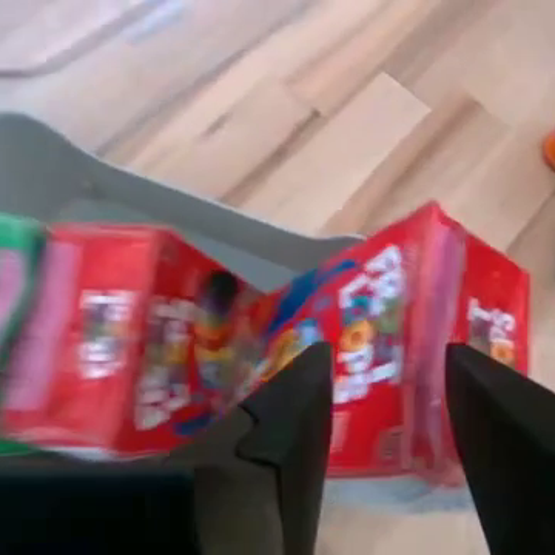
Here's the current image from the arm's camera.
Is the red cereal box @ 121,372 right of the gripper or left of it?
=> left
Would moving the gripper 5 cm in its pointing direction leave it still before the red cereal box @ 121,372?
=> no
